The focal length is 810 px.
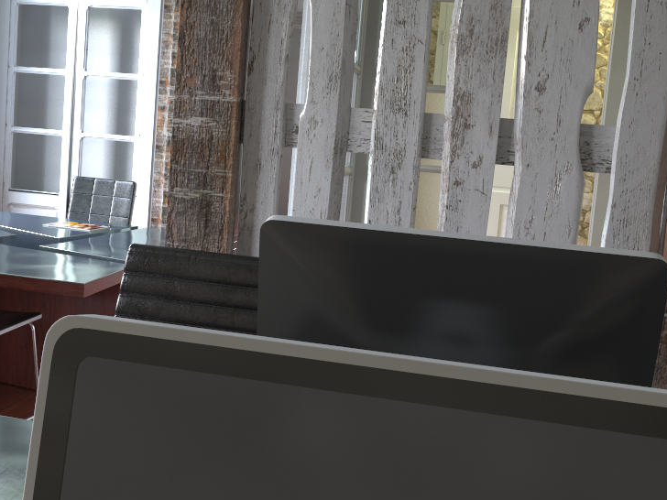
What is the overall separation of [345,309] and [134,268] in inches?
40.6

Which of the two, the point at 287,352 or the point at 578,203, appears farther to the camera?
the point at 578,203

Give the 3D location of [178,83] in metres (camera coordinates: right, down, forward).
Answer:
(-0.42, -0.45, 2.14)

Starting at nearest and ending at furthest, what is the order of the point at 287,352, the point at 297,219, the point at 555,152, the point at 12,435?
the point at 287,352, the point at 297,219, the point at 12,435, the point at 555,152

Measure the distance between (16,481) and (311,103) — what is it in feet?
4.00

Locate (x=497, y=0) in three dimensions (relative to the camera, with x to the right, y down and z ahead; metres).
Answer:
(0.41, -0.63, 2.03)

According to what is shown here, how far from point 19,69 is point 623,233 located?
481cm

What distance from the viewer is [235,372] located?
16.9 inches

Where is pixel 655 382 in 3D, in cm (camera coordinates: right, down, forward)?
(78, 32, 205)

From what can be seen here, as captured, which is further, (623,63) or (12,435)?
(623,63)

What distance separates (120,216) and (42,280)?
1861mm

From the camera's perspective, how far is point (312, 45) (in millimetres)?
2117

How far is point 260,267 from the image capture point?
1032 millimetres

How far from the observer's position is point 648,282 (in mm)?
949

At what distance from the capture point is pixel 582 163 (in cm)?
207

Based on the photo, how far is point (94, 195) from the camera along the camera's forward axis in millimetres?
5049

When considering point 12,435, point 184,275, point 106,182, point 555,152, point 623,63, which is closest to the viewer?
point 12,435

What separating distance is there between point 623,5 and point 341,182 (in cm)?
268

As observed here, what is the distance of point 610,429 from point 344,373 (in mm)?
131

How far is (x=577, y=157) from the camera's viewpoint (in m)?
2.05

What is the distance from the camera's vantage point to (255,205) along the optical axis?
2.20 m

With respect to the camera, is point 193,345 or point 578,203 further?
point 578,203

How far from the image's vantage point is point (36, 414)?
1.46ft
